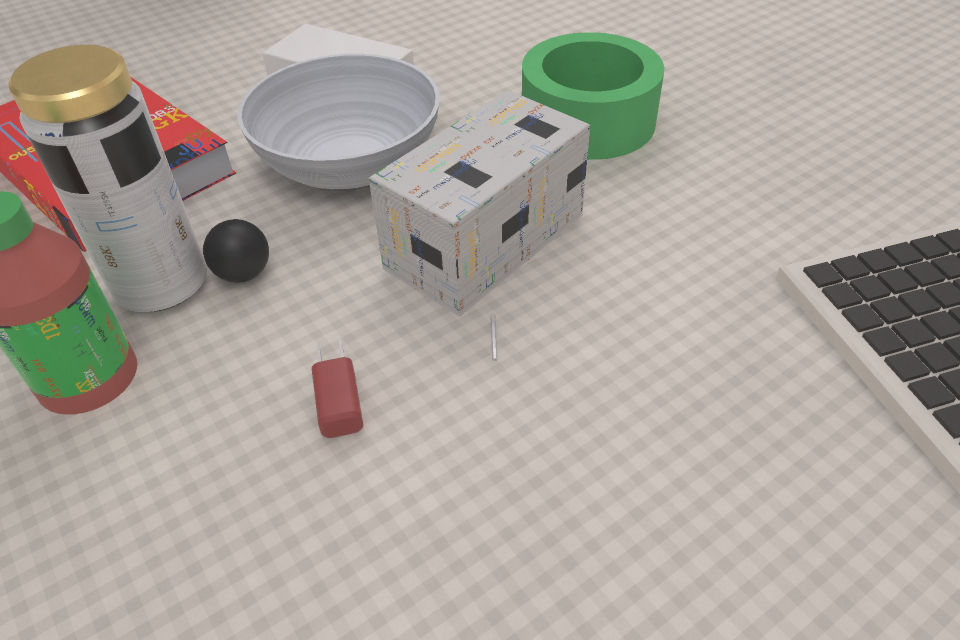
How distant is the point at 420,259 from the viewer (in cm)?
46.3

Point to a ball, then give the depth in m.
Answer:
[236,250], 0.470 m

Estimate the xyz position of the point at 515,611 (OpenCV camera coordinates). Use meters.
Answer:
(0.016, 0.130, 0.345)

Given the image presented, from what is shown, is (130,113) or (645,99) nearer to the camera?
(130,113)

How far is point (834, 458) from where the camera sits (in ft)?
1.30

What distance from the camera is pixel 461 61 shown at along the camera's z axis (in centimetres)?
69.0

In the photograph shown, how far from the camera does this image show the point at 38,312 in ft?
1.23

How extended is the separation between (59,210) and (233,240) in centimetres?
13.5

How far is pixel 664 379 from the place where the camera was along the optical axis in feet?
1.42

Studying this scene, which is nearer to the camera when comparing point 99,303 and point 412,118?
point 99,303

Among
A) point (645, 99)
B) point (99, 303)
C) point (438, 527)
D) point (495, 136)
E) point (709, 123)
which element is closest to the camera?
point (438, 527)

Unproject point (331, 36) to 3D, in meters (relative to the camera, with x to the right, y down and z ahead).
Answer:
(-0.129, -0.247, 0.676)

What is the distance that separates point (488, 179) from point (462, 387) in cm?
12.0

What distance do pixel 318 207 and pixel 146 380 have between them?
174mm

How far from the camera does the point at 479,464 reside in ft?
1.31

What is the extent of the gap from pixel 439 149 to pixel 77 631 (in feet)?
1.02

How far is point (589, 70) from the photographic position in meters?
0.63

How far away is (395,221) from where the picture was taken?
45.7 centimetres
